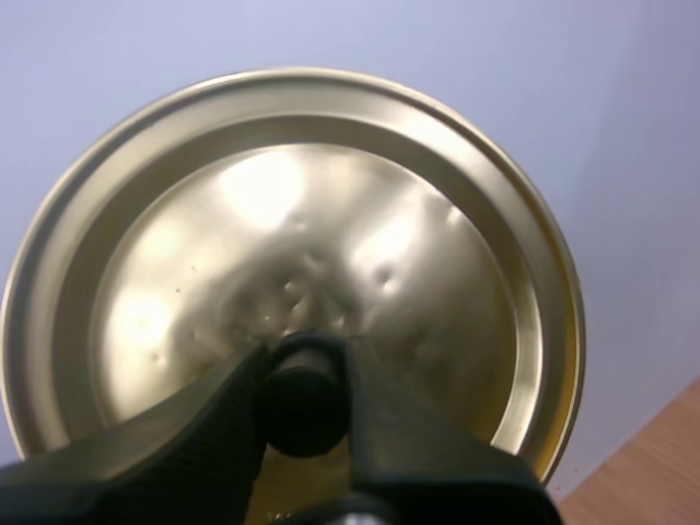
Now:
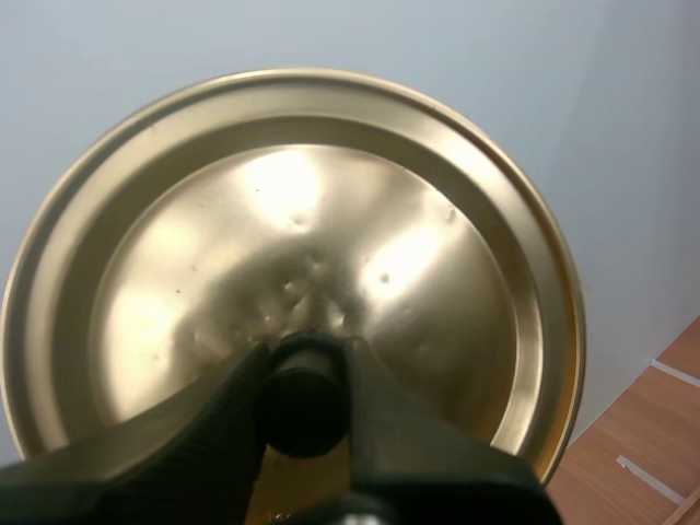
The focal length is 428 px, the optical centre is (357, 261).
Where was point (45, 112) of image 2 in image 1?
[24, 18]
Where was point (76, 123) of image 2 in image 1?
[58, 30]
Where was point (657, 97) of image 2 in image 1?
out of view
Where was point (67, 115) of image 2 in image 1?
[48, 22]
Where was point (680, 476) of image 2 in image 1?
out of view
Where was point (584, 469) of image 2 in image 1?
[653, 438]
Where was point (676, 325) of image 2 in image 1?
out of view
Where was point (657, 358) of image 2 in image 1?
out of view
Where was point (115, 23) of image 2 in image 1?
out of view
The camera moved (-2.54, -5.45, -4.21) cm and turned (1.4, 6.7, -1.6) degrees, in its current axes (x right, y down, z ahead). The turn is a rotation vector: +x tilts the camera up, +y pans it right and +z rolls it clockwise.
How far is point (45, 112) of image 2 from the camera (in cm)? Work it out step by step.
Same point in image 1: (24, 18)
Lens distortion: small
Without the rotation = (24, 18) rotated by (-1.4, -6.7, 1.6) degrees = (-51, -4)
Parallax in y = -4 - 112 = -116 px
Pixels from centre = -4 - 261 = -265 px
Depth = (focal length * move down - pixels from centre * move ahead) / parallax = (428 * (-5.45) - (-265) * (-4.21)) / (-116) = (-2332.6 - 1115.65) / (-116) = -3448.25 / (-116) = 29.7 cm
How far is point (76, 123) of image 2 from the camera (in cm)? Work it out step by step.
Same point in image 1: (58, 30)
Lens distortion: small
Without the rotation = (58, 30) rotated by (-1.4, -6.7, 1.6) degrees = (-11, 13)
Parallax in y = 13 - 123 = -110 px
Pixels from centre = 13 - 261 = -248 px
Depth = (focal length * move down - pixels from centre * move ahead) / parallax = (428 * (-5.45) - (-248) * (-4.21)) / (-110) = (-2332.6 - 1044.08) / (-110) = -3376.68 / (-110) = 30.7 cm
